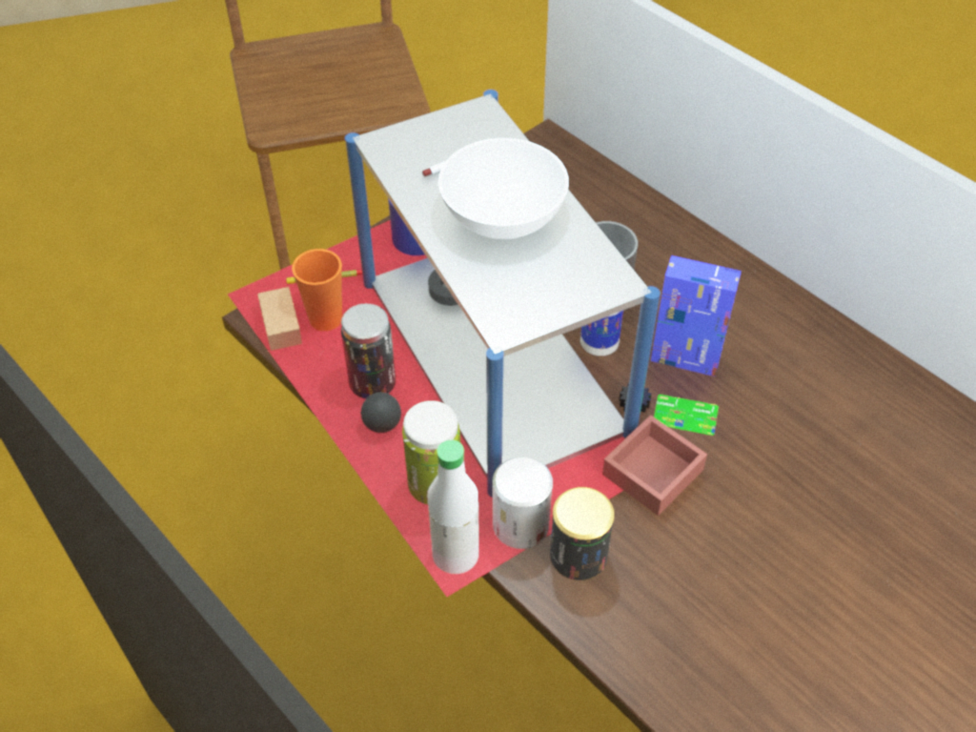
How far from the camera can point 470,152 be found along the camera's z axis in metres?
1.452

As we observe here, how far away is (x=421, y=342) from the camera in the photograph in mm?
1682

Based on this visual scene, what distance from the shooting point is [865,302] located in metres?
1.685

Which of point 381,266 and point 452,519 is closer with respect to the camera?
point 452,519

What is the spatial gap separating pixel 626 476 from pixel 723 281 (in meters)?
0.292

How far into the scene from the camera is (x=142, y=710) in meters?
2.257

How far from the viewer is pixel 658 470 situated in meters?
1.549

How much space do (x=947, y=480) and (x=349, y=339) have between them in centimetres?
83.2

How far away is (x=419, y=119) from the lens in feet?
5.166

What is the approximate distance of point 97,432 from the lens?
2.688 metres

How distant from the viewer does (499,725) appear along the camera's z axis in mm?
2235

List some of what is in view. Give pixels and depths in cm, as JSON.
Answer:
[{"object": "jar", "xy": [368, 350], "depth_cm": 154.0}, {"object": "card", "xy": [686, 415], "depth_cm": 161.2}]

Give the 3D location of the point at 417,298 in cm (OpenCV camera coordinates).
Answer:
(-10.7, -10.3, 173.8)

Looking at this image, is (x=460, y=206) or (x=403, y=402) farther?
(x=403, y=402)

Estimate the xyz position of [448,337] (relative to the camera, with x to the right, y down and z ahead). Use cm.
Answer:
(-5.9, -4.2, 168.8)

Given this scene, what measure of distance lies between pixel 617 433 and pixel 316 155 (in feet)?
6.538

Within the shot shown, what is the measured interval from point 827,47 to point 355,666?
2501 millimetres

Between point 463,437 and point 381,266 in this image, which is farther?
point 381,266
